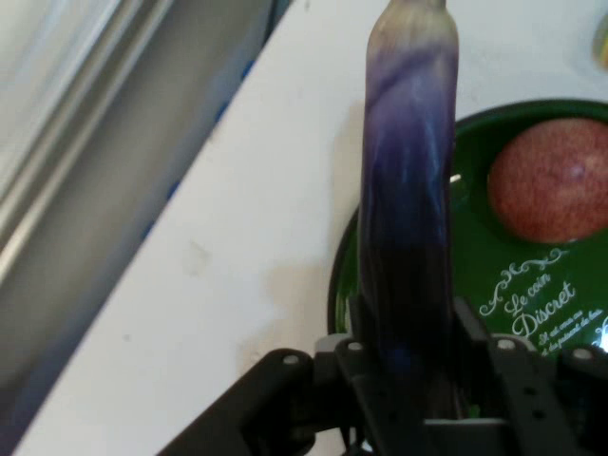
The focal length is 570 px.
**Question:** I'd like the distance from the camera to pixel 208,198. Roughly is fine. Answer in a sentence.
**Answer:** Pixel 208,198 lies at roughly 15 inches from the camera.

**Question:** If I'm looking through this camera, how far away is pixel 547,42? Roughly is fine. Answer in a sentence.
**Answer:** The picture puts pixel 547,42 at a depth of 13 inches.

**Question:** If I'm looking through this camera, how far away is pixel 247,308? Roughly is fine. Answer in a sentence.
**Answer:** The camera is separated from pixel 247,308 by 15 inches.

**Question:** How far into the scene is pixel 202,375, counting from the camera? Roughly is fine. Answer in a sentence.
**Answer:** Along the camera's viewing axis, pixel 202,375 is 15 inches out.

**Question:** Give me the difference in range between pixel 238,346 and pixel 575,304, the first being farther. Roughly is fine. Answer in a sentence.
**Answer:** Subtracting the depth of pixel 575,304 from that of pixel 238,346 gives 2 inches.

